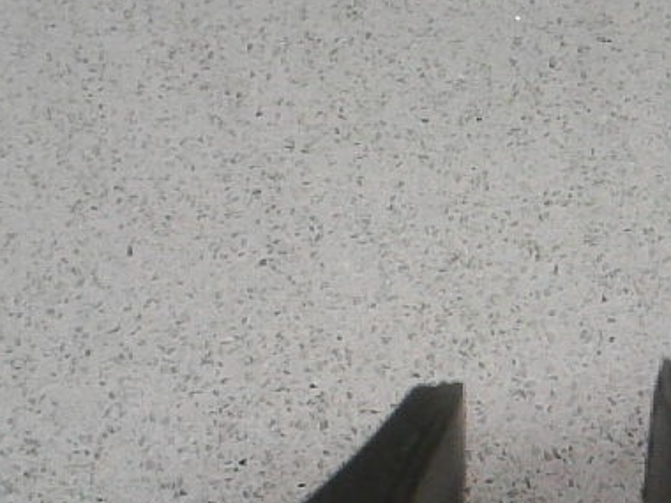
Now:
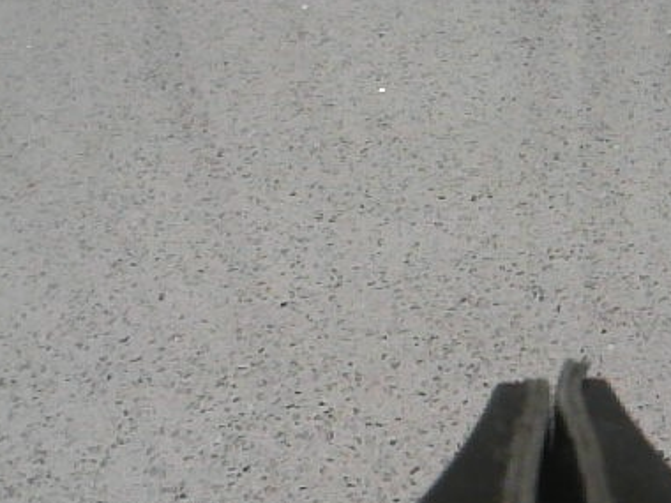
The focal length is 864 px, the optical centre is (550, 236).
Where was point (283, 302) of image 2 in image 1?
[261, 259]
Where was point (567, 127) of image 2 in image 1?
[564, 21]
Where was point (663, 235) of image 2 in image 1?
[669, 174]
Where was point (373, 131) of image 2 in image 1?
[342, 23]
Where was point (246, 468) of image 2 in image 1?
[242, 462]
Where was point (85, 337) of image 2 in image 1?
[56, 302]
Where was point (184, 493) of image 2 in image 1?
[183, 490]
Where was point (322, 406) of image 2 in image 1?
[313, 390]
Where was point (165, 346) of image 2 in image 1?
[142, 314]
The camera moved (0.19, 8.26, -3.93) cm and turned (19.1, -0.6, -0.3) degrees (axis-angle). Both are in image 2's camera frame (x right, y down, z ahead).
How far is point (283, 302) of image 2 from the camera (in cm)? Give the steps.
Same point in image 1: (261, 259)
Lens distortion: small
With the camera's turn undone = (261, 259) rotated by (-19.1, 0.6, 0.3) degrees = (251, 559)
Disparity in y = 559 − 302 = 257 px
Pixels from centre = 559 − 236 = 323 px
Depth = (focal length × move down − pixels from centre × move ahead) / disparity = (864 × 8.26 − 323 × (-3.93)) / 257 = (7136.64 − (-1269.39)) / 257 = 8406.03 / 257 = 32.7 cm
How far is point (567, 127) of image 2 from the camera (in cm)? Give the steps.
Same point in image 1: (564, 21)
Lens distortion: small
With the camera's turn undone = (564, 21) rotated by (-19.1, 0.6, 0.3) degrees = (573, 314)
Disparity in y = 314 − 127 = 187 px
Pixels from centre = 314 − 236 = 78 px
Depth = (focal length × move down − pixels from centre × move ahead) / disparity = (864 × 8.26 − 78 × (-3.93)) / 187 = (7136.64 − (-306.54)) / 187 = 7443.18 / 187 = 39.8 cm
